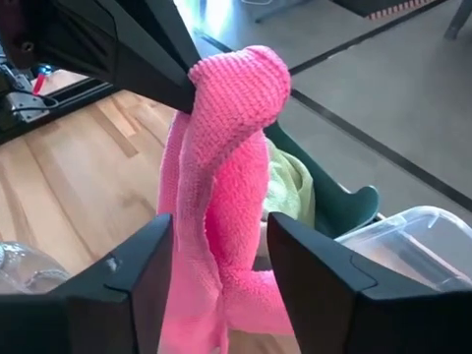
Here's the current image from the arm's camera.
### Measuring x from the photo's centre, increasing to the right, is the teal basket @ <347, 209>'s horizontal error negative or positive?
Positive

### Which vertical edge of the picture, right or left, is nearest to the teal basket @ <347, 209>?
Right

